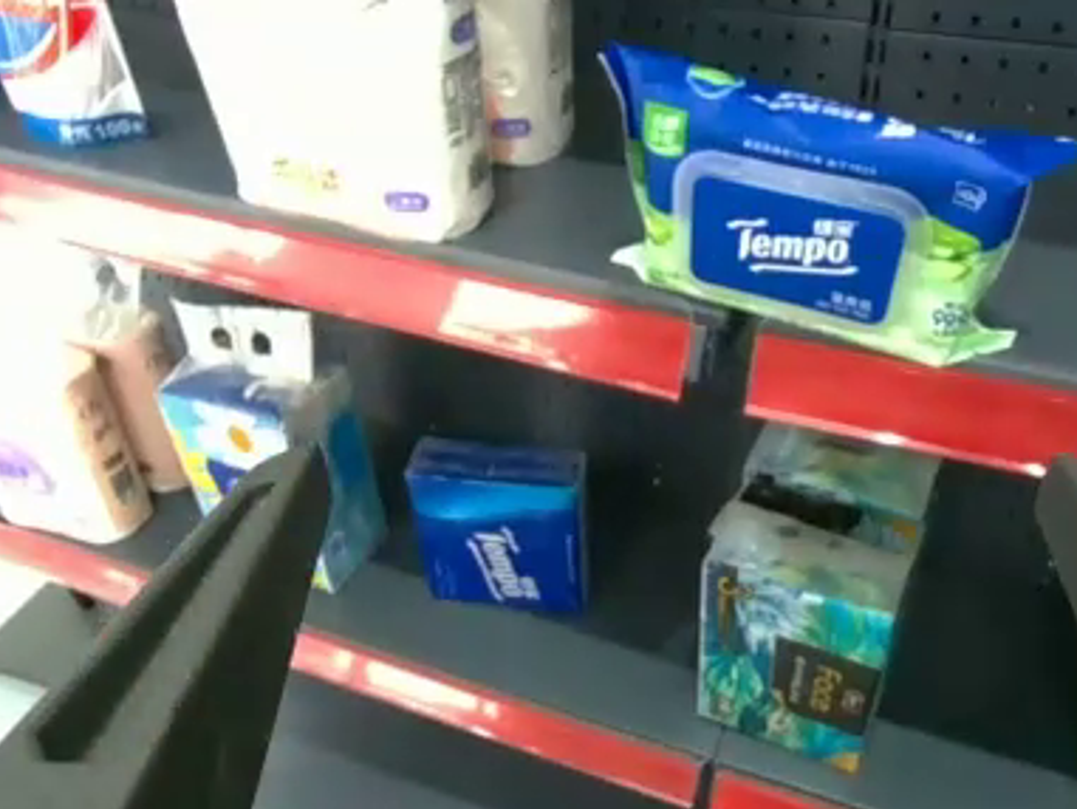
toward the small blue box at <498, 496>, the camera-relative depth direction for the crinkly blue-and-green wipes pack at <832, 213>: farther
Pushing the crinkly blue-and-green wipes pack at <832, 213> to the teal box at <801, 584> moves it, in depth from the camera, farther
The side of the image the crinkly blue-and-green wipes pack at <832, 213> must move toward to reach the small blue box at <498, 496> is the left.
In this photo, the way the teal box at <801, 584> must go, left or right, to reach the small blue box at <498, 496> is left.
